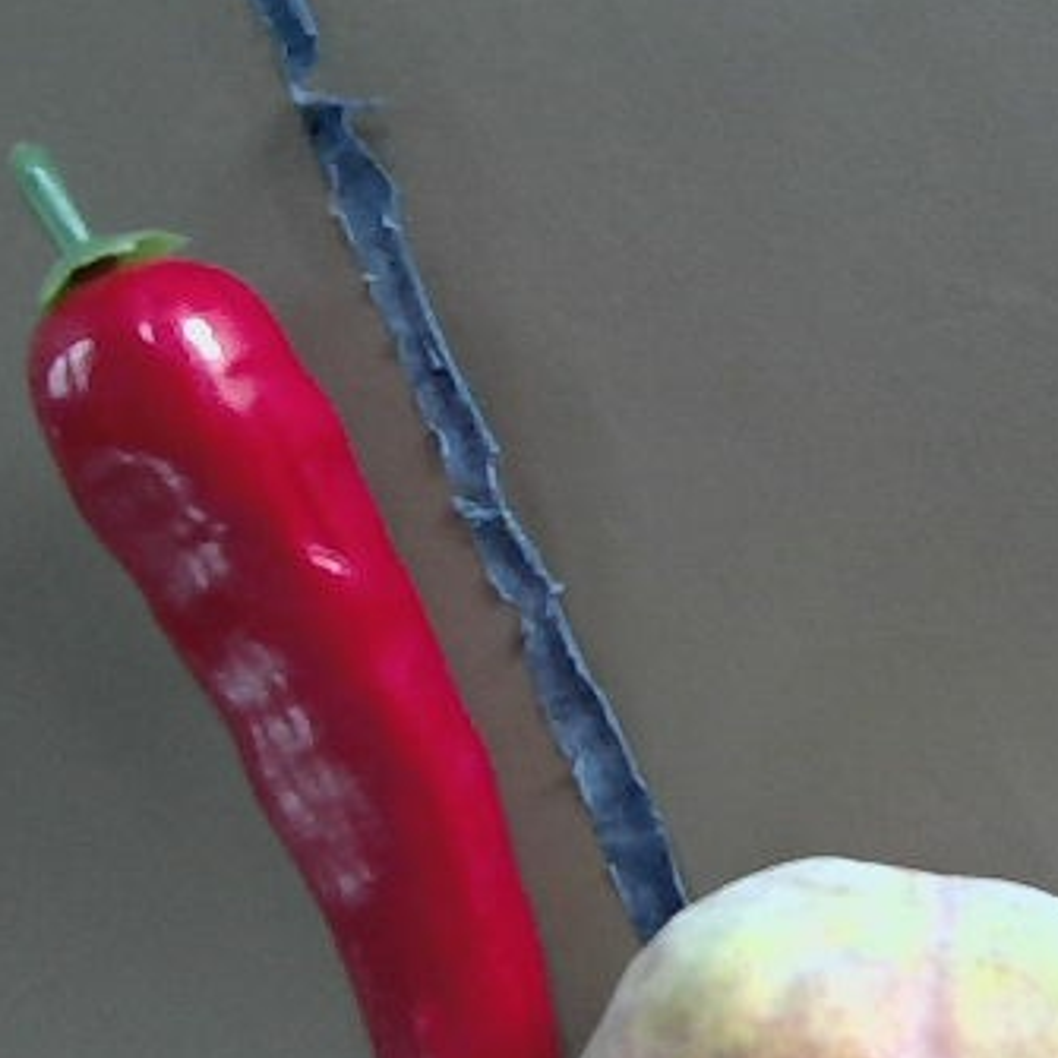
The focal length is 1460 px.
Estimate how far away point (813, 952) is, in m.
0.158
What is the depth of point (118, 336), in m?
0.181
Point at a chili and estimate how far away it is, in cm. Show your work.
Position in the image: (200, 440)
Endpoints: (233, 732), (434, 640)
Span in pixels = √((434 − 233)² + (732 − 640)²) = 221 px
Physical span ≈ 2.9 cm
Depth = focal length × physical span / span in pixels = 1460 × 2.9 / 221 = 19.2 cm
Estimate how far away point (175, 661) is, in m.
0.220
